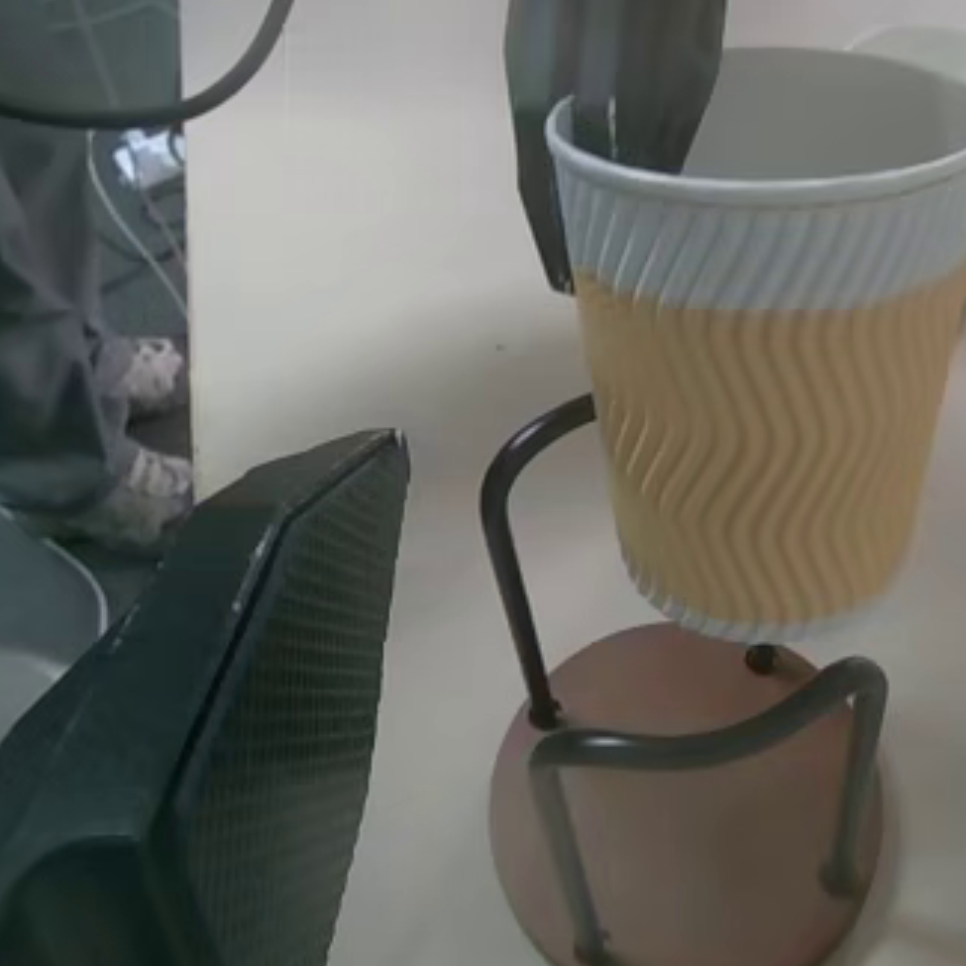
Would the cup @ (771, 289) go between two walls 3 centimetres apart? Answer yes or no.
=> no
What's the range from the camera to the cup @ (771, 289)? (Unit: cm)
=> 16.3
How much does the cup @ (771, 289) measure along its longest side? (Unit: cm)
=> 10.3
